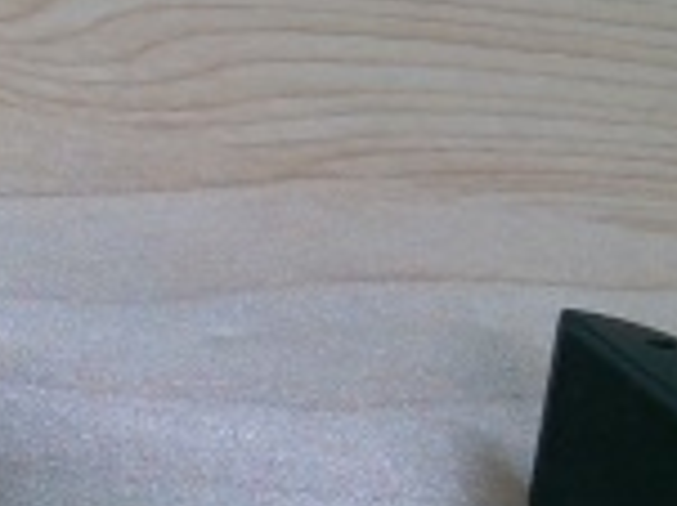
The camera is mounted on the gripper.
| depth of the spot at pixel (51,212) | 12.0 centimetres |
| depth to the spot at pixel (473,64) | 14.5 centimetres |
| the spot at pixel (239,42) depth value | 14.1 centimetres |
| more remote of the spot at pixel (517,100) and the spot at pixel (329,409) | the spot at pixel (517,100) |
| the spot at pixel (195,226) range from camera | 12.2 centimetres |
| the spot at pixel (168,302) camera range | 11.6 centimetres |
